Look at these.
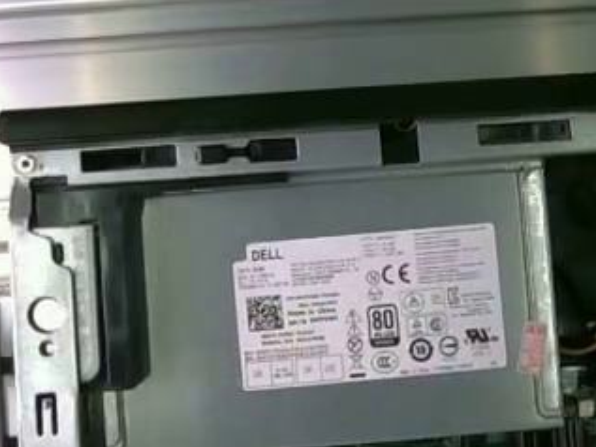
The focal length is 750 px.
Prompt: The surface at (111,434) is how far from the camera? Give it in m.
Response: 0.212 m

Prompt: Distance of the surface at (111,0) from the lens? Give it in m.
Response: 0.375 m

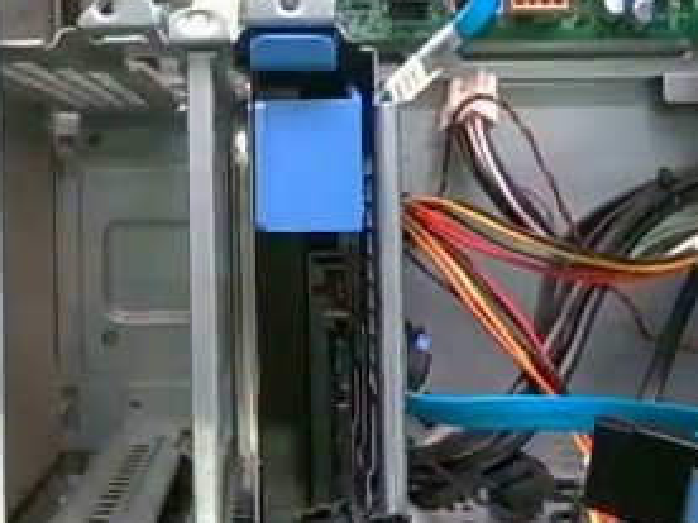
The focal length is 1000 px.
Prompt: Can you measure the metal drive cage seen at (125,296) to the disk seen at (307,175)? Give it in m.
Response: 0.169 m

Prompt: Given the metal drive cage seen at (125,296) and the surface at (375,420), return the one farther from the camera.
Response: the metal drive cage seen at (125,296)

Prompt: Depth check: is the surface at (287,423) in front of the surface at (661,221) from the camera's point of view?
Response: yes

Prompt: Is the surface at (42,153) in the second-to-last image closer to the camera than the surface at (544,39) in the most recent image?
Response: yes

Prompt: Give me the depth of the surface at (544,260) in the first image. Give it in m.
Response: 0.220 m

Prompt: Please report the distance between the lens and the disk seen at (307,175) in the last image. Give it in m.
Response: 0.196 m

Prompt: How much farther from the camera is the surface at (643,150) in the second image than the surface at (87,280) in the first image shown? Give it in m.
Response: 0.151 m

